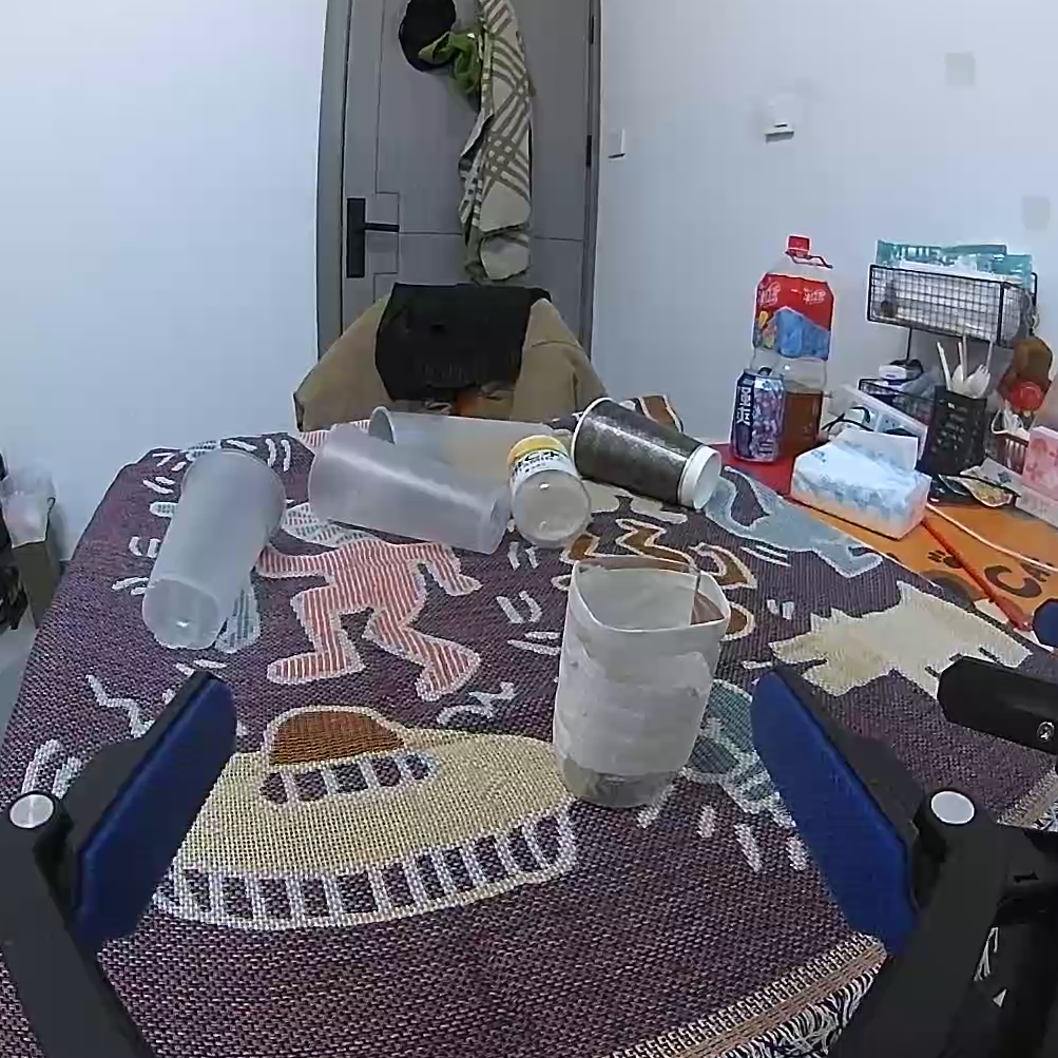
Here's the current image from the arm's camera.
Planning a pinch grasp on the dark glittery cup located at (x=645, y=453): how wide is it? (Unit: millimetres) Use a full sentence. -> The width across the dark glittery cup located at (x=645, y=453) works out to 76 mm.
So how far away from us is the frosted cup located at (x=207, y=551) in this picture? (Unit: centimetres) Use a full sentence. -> The camera sees the frosted cup located at (x=207, y=551) at a depth of 39.1 cm.
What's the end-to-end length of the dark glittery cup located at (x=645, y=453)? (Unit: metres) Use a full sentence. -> The object referred to as the dark glittery cup located at (x=645, y=453) is roughly 0.151 m long.
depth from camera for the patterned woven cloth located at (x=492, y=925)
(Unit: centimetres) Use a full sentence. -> The camera sees the patterned woven cloth located at (x=492, y=925) at a depth of 21.0 cm.
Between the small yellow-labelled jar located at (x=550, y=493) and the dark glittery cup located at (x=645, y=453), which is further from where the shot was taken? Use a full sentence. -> Of the dark glittery cup located at (x=645, y=453) and the small yellow-labelled jar located at (x=550, y=493), the one sitting further away is the dark glittery cup.
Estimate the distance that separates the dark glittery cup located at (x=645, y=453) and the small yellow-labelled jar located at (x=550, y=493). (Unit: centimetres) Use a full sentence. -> The direct distance between the dark glittery cup located at (x=645, y=453) and the small yellow-labelled jar located at (x=550, y=493) works out to 14.4 cm.
